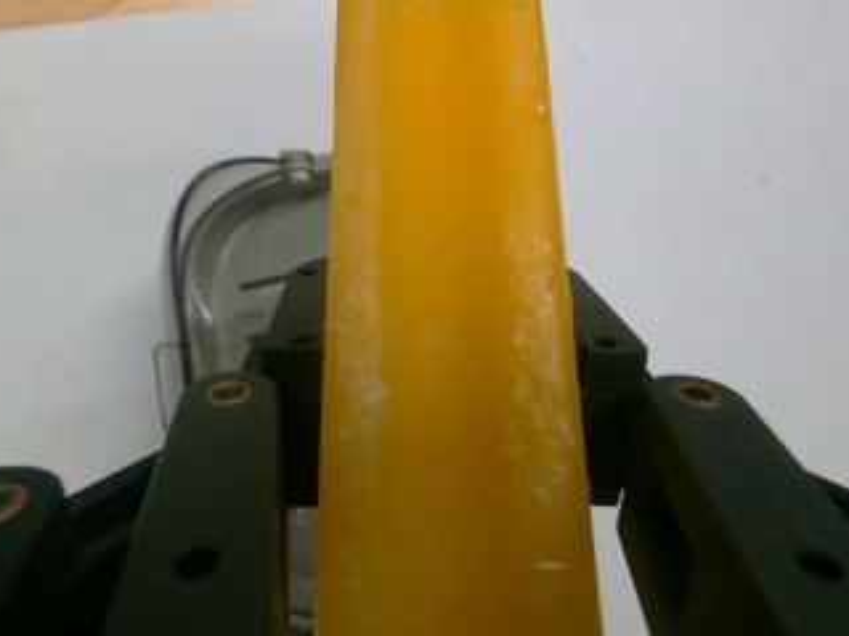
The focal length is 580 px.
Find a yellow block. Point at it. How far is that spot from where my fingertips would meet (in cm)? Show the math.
Where the fingertips would meet: pixel (418, 293), depth: about 10.8 cm
Yellow block: pixel (452, 491), depth: about 7.1 cm
Forward = object depth - fingertip depth = 7.1 - 10.8 = -3.7 cm
Right of the fingertips: about 0.3 cm
Down from the fingertips: about 2.6 cm
Total distance = sqrt(forward^2 + right^2 + down^2) = sqrt((-3.7)^2 + 0.3^2 + 2.6^2) = 4.5 cm
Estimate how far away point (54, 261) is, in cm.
18.9
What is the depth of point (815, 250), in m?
0.263
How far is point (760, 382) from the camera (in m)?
0.237
